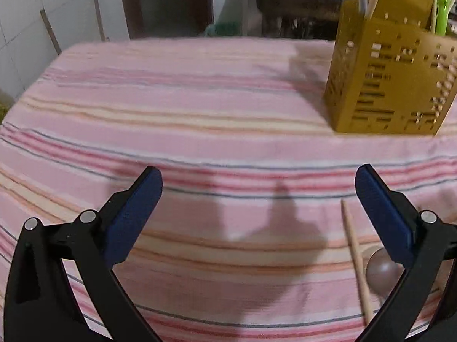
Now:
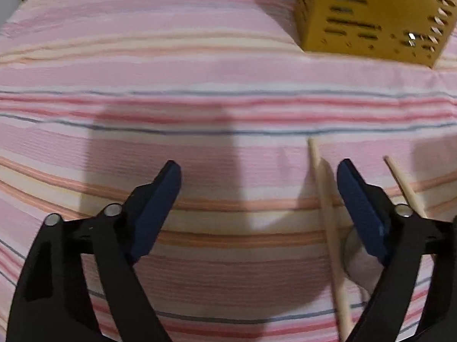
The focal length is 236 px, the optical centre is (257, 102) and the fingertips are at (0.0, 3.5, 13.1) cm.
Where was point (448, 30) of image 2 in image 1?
[446, 105]
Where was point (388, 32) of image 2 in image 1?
[399, 115]
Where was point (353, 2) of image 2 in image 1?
[374, 96]
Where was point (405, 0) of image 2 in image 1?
[413, 90]
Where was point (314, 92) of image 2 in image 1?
[344, 166]
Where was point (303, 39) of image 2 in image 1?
[335, 123]
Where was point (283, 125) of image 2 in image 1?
[324, 191]
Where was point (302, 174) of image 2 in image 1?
[336, 223]
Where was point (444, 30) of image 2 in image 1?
[444, 105]
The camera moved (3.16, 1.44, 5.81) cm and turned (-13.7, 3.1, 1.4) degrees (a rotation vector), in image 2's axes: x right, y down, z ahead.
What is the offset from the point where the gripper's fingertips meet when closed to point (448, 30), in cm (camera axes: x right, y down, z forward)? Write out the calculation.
Same point in image 1: (446, 105)
Lens distortion: too large to triangulate
Depth ~ 16.1 cm
Right of the camera ~ 18.1 cm
Down from the camera ~ -6.8 cm
Offset = (right, down, depth) - fingertips = (18.1, -6.8, 16.1) - (0.0, 3.5, 13.1) = (18.1, -10.3, 3.0) cm
Would closing now pinch that exact spot? no
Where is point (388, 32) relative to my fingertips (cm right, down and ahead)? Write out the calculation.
Same point in image 1: (399, 115)
Lens distortion: too large to triangulate
Depth ~ 17.0 cm
Right of the camera ~ 11.0 cm
Down from the camera ~ -5.9 cm
Offset = (right, down, depth) - fingertips = (11.0, -5.9, 17.0) - (0.0, 3.5, 13.1) = (11.0, -9.4, 3.9) cm
Would closing now pinch that exact spot? no
